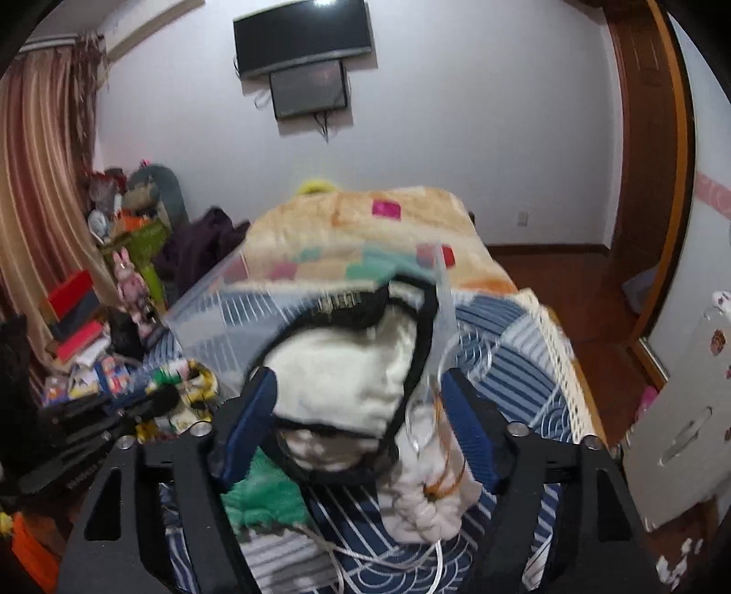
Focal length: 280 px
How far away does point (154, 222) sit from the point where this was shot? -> It's about 130.9 cm away.
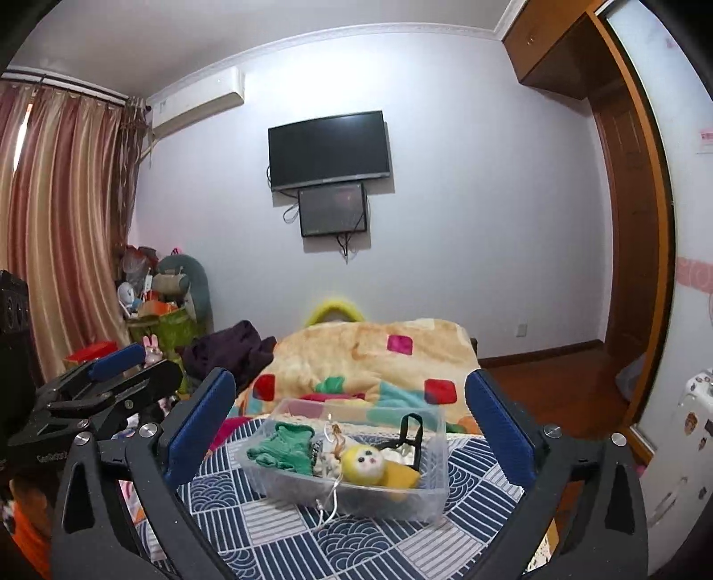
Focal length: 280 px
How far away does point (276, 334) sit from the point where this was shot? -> It's about 179.5 cm away.
